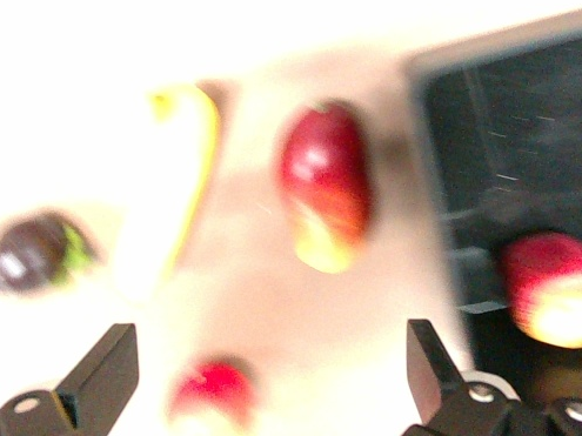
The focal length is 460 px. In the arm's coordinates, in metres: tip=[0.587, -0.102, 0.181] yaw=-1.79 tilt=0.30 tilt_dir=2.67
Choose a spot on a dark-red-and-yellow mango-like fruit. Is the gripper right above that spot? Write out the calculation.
Dark-red-and-yellow mango-like fruit: at (326, 182)
Where the gripper would land: (301, 182)
Error right in the picture ~ 0.015 m
Error up in the picture ~ 0.000 m
Picture right, in the arm's axes = (cos(yaw), sin(yaw)) = (cos(-1.79), sin(-1.79)) = (-0.217, -0.976)
Picture up, in the arm's axes = (-sin(yaw), cos(yaw)) = (0.976, -0.217)
Move = error right * picture right + error up * picture up = 0.015 * (-0.217, -0.976) + 0.000 * (0.976, -0.217) = (-0.003, -0.015) m
Target = tip + move = (0.587, -0.102) + (-0.003, -0.015) = (0.584, -0.117) m
Distance to move = sqrt((-0.003)**2 + (-0.015)**2) = 0.015 m
Lined up (within 0.02 m)? 0.015 < 0.02, so yes
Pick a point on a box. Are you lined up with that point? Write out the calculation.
Box: at (559, 119)
Where the gripper would land: (301, 182)
Error right in the picture ~ 0.176 m
Error up in the picture ~ 0.025 m
Picture right, in the arm's axes = (cos(yaw), sin(yaw)) = (cos(-1.79), sin(-1.79)) = (-0.217, -0.976)
Picture up, in the arm's axes = (-sin(yaw), cos(yaw)) = (0.976, -0.217)
Move = error right * picture right + error up * picture up = 0.176 * (-0.217, -0.976) + 0.025 * (0.976, -0.217) = (-0.014, -0.177) m
Target = tip + move = (0.587, -0.102) + (-0.014, -0.177) = (0.573, -0.279) m
Distance to move = sqrt((-0.014)**2 + (-0.177)**2) = 0.178 m
Lined up (within 0.02 m)? 0.178 >= 0.02, so no
